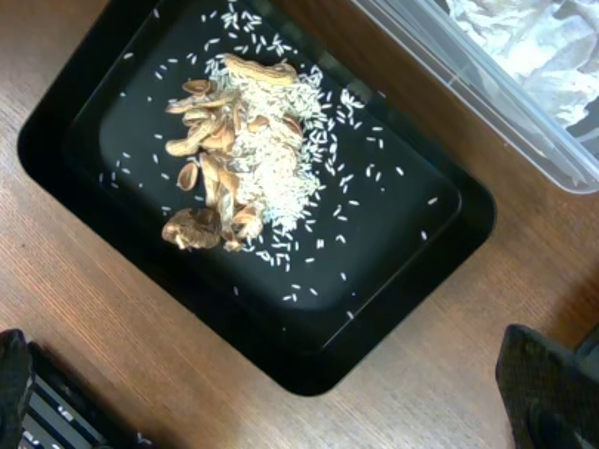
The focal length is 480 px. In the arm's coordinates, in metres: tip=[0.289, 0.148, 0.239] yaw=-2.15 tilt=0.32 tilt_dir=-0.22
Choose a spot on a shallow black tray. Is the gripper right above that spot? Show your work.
Shallow black tray: at (98, 121)
Where the gripper would land: (308, 180)
Error right in the picture ≈ -0.152 m
Error up in the picture ≈ 0.038 m
Picture right, in the arm's axes = (cos(yaw), sin(yaw)) = (cos(-2.15), sin(-2.15)) = (-0.547, -0.837)
Picture up, in the arm's axes = (-sin(yaw), cos(yaw)) = (0.837, -0.547)
Move = error right * picture right + error up * picture up = -0.152 * (-0.547, -0.837) + 0.038 * (0.837, -0.547) = (0.115, 0.106) m
Target = tip + move = (0.289, 0.148) + (0.115, 0.106) = (0.404, 0.254) m
Length of the move = sqrt(0.115^2 + 0.106^2) = 0.156 m
Lined up (within 0.02 m)? 0.156 >= 0.02, so no
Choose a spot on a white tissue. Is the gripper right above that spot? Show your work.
White tissue: at (579, 45)
Where the gripper would land: (308, 180)
Error right in the picture ≈ 0.161 m
Error up in the picture ≈ 0.090 m
Picture right, in the arm's axes = (cos(yaw), sin(yaw)) = (cos(-2.15), sin(-2.15)) = (-0.547, -0.837)
Picture up, in the arm's axes = (-sin(yaw), cos(yaw)) = (0.837, -0.547)
Move = error right * picture right + error up * picture up = 0.161 * (-0.547, -0.837) + 0.090 * (0.837, -0.547) = (-0.013, -0.184) m
Target = tip + move = (0.289, 0.148) + (-0.013, -0.184) = (0.276, -0.036) m
Length of the move = sqrt((-0.013)^2 + (-0.184)^2) = 0.184 m
Lined up (within 0.02 m)? 0.184 >= 0.02, so no
